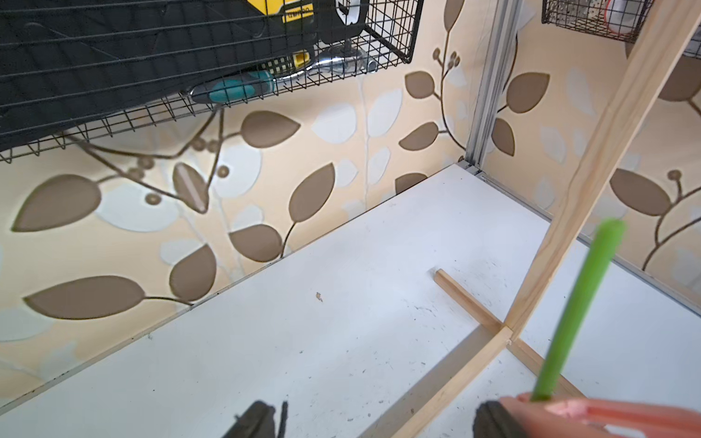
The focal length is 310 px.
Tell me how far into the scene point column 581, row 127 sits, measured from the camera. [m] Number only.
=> 0.554
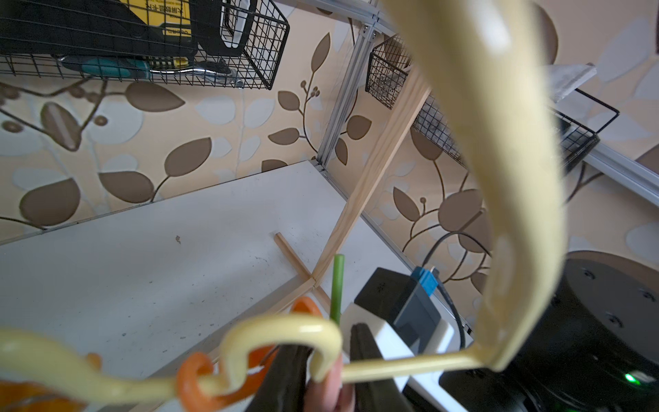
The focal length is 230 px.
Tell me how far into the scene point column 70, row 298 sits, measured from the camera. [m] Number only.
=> 0.355
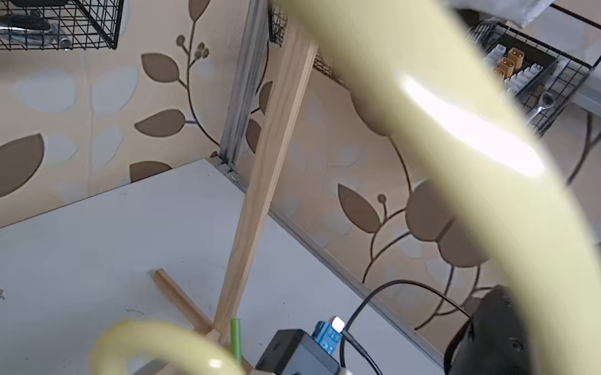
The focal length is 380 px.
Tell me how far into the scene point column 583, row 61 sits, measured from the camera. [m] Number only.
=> 0.457
